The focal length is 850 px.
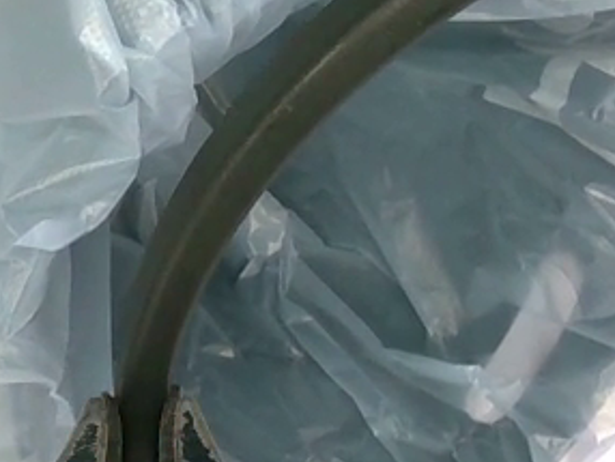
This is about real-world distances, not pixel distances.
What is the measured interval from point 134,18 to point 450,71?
153 millimetres

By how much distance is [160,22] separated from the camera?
143 millimetres

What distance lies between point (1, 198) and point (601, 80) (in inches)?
6.31

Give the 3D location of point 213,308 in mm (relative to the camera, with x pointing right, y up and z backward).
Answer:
(-40, -33, -353)

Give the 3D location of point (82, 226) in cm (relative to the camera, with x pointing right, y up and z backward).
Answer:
(-4.1, 0.1, -15.2)

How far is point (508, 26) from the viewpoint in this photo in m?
0.248

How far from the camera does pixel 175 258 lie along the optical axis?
0.411 feet

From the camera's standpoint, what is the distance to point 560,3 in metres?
0.212

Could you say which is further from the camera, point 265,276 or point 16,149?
point 265,276

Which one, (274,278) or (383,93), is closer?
(383,93)

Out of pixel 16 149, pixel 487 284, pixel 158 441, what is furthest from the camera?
pixel 487 284

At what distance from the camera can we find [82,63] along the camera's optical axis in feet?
0.464

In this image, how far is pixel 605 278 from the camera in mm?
267

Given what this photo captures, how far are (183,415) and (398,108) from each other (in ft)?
0.647

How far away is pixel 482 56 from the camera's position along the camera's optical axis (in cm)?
26.2

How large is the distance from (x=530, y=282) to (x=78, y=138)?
182mm

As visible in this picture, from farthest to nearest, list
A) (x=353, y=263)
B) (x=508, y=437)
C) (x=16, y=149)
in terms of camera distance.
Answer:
(x=353, y=263) > (x=508, y=437) > (x=16, y=149)

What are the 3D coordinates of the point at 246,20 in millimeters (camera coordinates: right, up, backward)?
(-11, 37, -154)

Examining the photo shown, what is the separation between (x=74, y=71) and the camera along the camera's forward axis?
5.62 inches

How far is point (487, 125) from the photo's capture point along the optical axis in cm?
27.7

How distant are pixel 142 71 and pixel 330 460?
0.189 m

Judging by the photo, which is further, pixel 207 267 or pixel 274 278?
pixel 274 278

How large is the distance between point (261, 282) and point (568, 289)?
125mm
